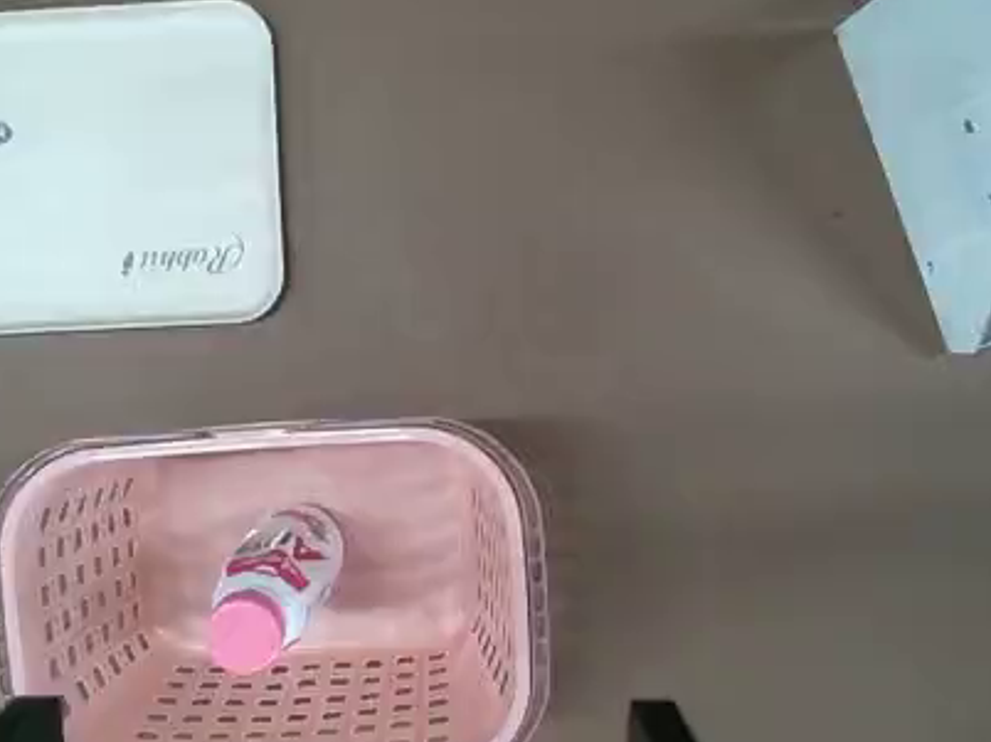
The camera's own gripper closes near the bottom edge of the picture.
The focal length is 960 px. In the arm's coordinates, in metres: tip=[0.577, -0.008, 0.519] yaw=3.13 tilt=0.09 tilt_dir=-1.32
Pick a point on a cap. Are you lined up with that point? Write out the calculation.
Cap: at (247, 624)
Going straight down, the gripper lands at: (421, 443)
Gap right in the picture: about -0.082 m
Gap up in the picture: about -0.073 m
Picture right, in the arm's axes = (cos(yaw), sin(yaw)) = (cos(3.13), sin(3.13)) = (-1.000, 0.012)
Picture up, in the arm's axes = (-sin(yaw), cos(yaw)) = (-0.012, -1.000)
Move = gap right * picture right + gap up * picture up = -0.082 * (-1.000, 0.012) + (-0.073) * (-0.012, -1.000) = (0.083, 0.072) m
Goal = tip + move = (0.577, -0.008) + (0.083, 0.072) = (0.660, 0.064) m
Distance to move = sqrt(0.083^2 + 0.072^2) = 0.110 m
Lined up (within 0.02 m)? 0.110 >= 0.02, so no
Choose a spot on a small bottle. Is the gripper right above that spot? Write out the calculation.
Small bottle: at (282, 573)
Going straight down, the gripper lands at: (421, 443)
Gap right in the picture: about -0.072 m
Gap up in the picture: about -0.057 m
Picture right, in the arm's axes = (cos(yaw), sin(yaw)) = (cos(3.13), sin(3.13)) = (-1.000, 0.012)
Picture up, in the arm's axes = (-sin(yaw), cos(yaw)) = (-0.012, -1.000)
Move = gap right * picture right + gap up * picture up = -0.072 * (-1.000, 0.012) + (-0.057) * (-0.012, -1.000) = (0.073, 0.056) m
Goal = tip + move = (0.577, -0.008) + (0.073, 0.056) = (0.650, 0.048) m
Distance to move = sqrt(0.073^2 + 0.056^2) = 0.092 m
Lined up (within 0.02 m)? 0.092 >= 0.02, so no
